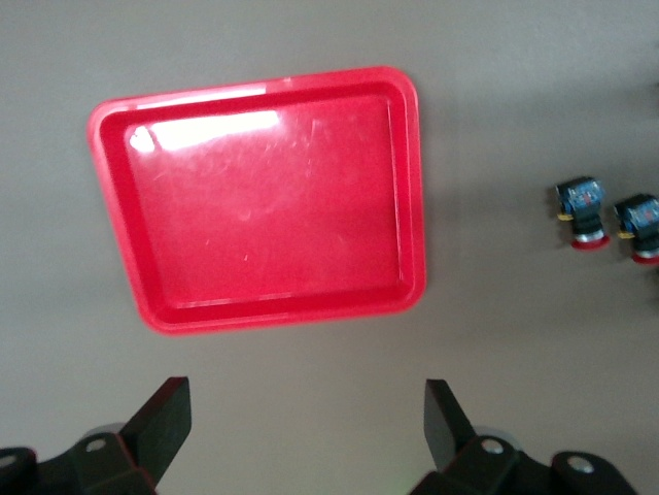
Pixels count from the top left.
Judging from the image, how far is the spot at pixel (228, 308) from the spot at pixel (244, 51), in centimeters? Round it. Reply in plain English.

Straight-line distance, the spot at pixel (228, 308) to the spot at pixel (244, 51): 28 centimeters.

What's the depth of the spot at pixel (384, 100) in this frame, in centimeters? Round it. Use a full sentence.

In camera coordinates, the spot at pixel (384, 100) has a depth of 41 centimeters.

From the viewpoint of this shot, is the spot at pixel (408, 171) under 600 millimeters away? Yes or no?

yes

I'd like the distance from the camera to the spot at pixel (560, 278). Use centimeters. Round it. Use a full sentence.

The depth of the spot at pixel (560, 278) is 49 centimeters.

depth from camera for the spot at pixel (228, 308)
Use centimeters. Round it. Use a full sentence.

The spot at pixel (228, 308) lies at roughly 48 centimeters from the camera.

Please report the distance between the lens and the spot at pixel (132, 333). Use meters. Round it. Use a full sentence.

From the lens, the spot at pixel (132, 333) is about 0.50 meters away.

